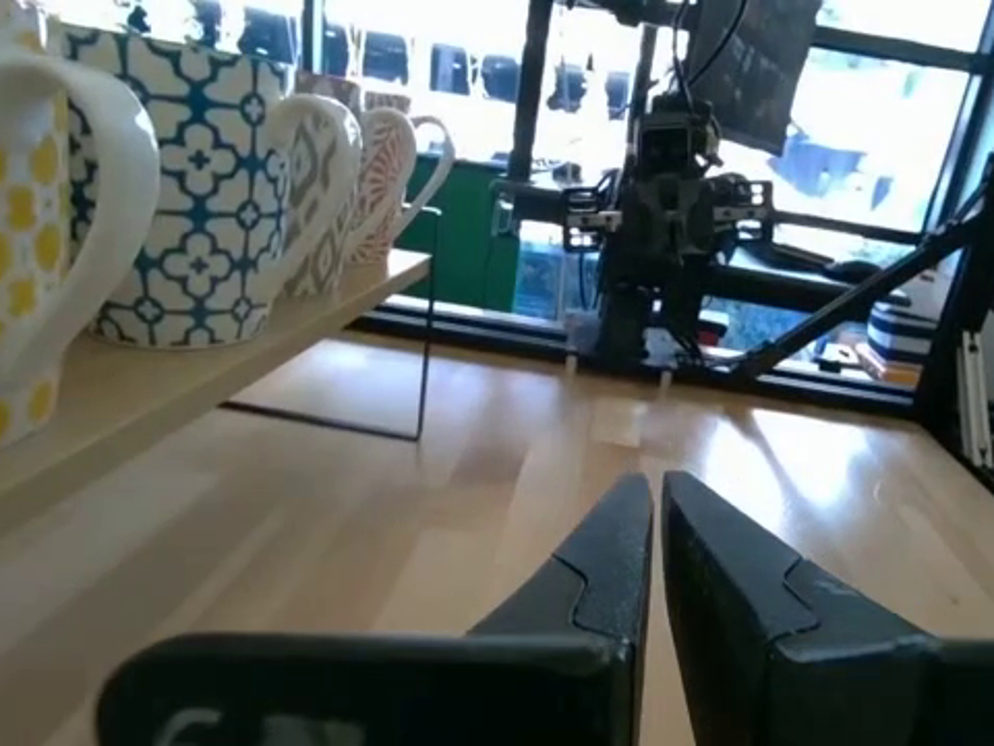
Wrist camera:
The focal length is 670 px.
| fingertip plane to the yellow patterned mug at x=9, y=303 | 5.6 centimetres |
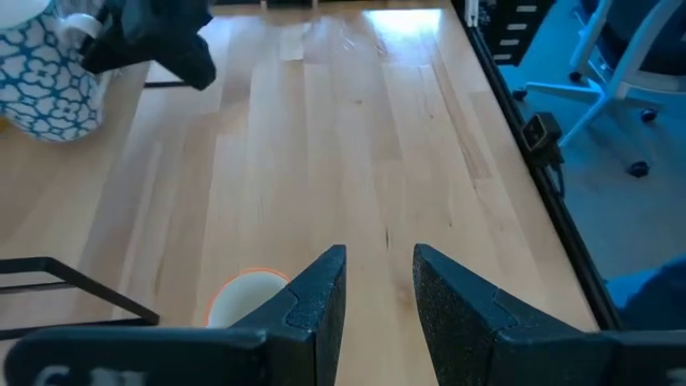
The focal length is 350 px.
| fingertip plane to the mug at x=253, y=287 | 18.0 centimetres |
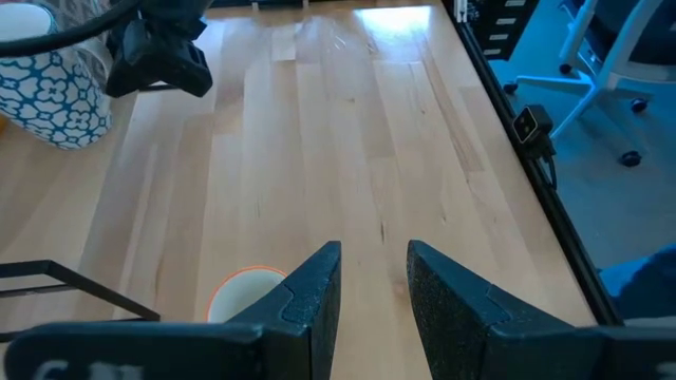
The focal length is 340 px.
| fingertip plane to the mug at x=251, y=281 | 18.1 centimetres |
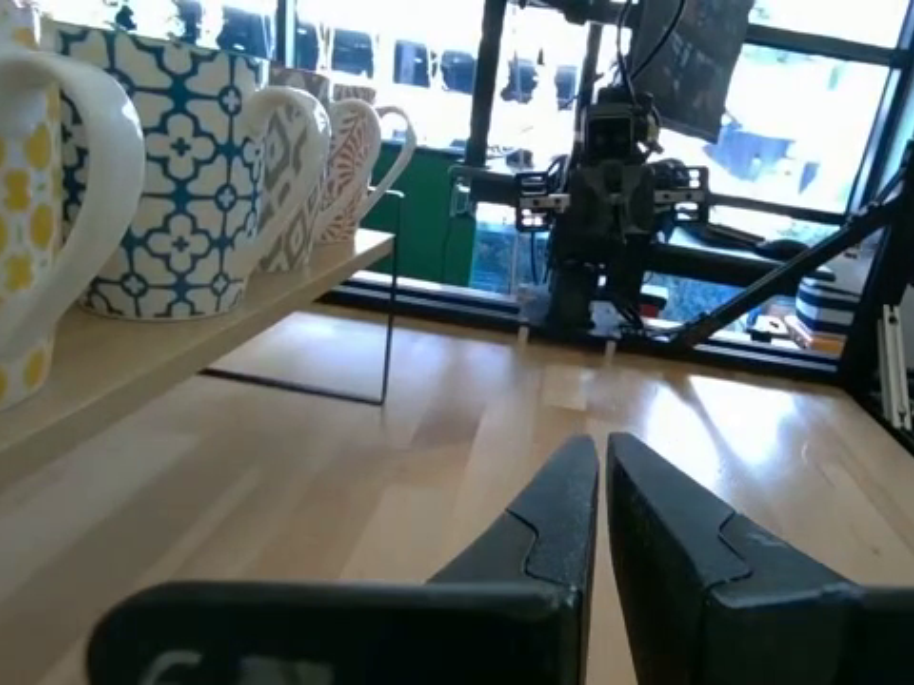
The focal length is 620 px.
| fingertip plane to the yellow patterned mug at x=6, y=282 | 5.6 centimetres |
